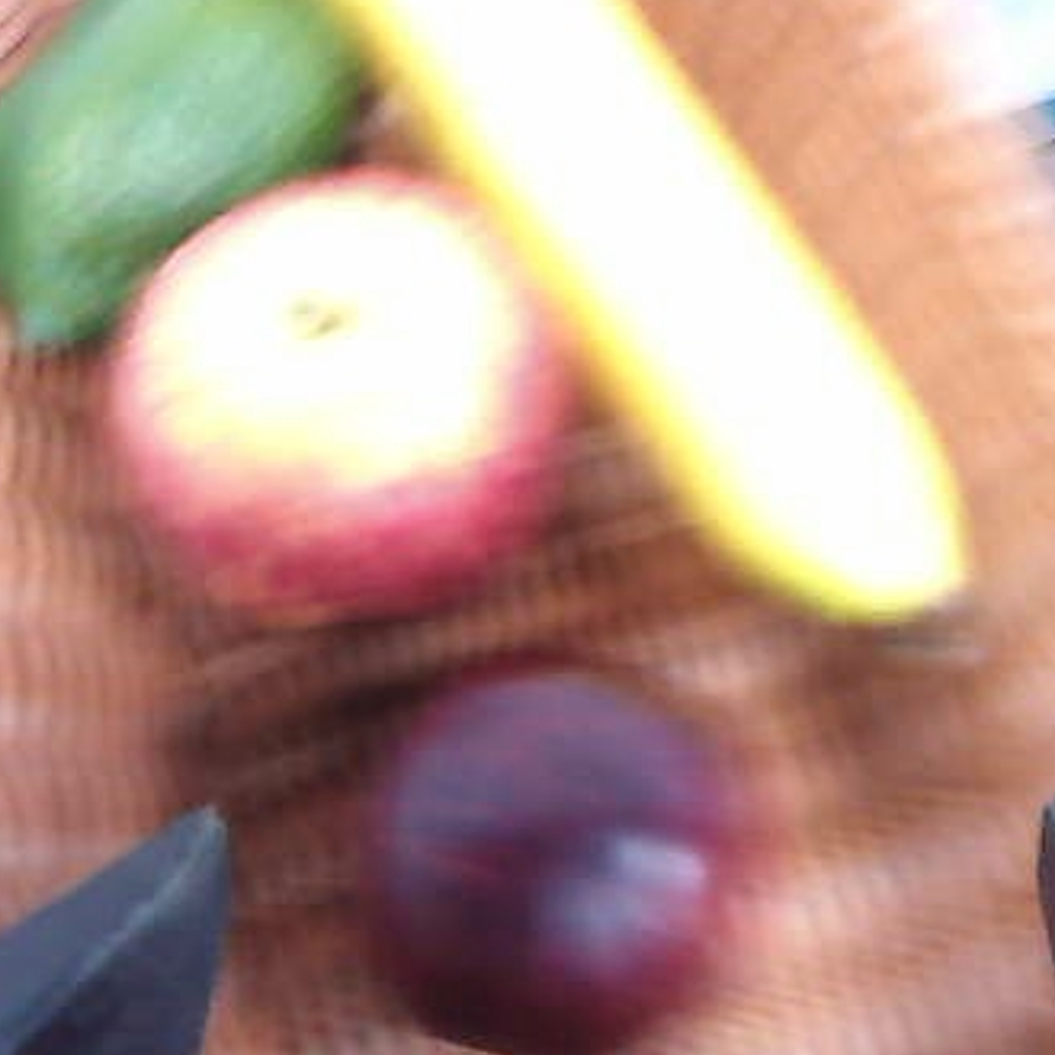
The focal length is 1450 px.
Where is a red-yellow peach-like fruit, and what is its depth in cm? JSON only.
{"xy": [331, 383], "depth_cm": 20.8}
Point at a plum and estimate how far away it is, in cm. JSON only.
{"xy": [553, 864], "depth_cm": 18.9}
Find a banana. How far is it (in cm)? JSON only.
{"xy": [585, 206], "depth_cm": 24.5}
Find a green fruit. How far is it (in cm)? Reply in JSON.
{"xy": [152, 123], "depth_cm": 24.4}
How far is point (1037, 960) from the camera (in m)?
0.241
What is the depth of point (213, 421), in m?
0.209
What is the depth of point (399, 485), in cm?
21.1
